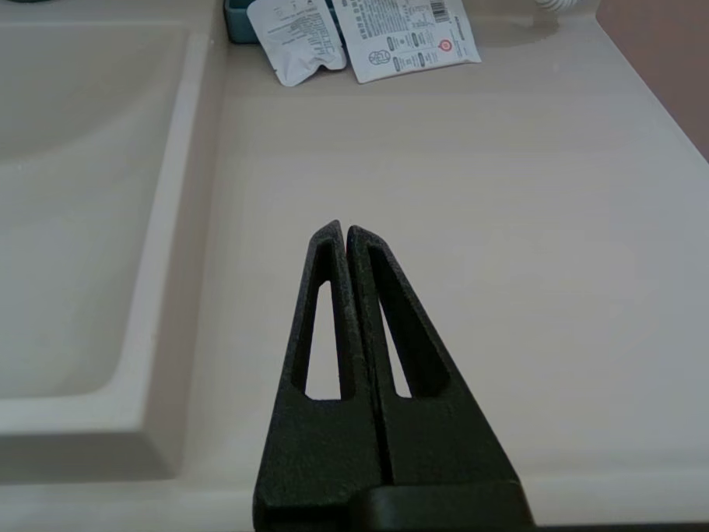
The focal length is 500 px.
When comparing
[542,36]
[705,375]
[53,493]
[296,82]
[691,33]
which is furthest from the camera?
[691,33]

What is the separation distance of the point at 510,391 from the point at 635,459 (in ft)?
0.207

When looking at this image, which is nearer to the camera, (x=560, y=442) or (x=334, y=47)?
(x=560, y=442)

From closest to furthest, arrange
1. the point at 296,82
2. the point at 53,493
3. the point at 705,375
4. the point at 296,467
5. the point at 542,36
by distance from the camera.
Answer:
the point at 296,467 < the point at 53,493 < the point at 705,375 < the point at 296,82 < the point at 542,36

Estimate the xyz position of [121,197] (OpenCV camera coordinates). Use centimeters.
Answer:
(-17.9, -5.2, 36.5)

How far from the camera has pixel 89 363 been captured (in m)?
0.297

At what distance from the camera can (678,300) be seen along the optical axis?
309 mm

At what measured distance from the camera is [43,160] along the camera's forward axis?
412 mm

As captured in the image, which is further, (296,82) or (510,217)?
(296,82)

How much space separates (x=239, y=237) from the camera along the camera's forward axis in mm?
319

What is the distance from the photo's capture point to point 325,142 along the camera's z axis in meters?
0.378

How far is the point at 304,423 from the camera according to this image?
0.076 meters

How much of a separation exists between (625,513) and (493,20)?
43.7 centimetres

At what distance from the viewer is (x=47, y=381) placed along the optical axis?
0.292 metres

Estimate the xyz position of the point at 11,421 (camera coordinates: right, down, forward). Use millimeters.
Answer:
(-140, 64, 190)

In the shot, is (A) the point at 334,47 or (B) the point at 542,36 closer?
(A) the point at 334,47

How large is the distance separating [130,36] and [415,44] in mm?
236

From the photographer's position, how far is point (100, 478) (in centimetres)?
22.6

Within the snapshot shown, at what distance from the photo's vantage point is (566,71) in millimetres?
451

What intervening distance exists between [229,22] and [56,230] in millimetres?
231

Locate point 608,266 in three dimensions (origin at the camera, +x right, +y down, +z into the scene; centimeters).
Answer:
(15.7, 0.0, 32.2)

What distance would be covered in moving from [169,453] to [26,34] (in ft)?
1.137

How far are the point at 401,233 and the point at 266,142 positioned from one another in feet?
0.428
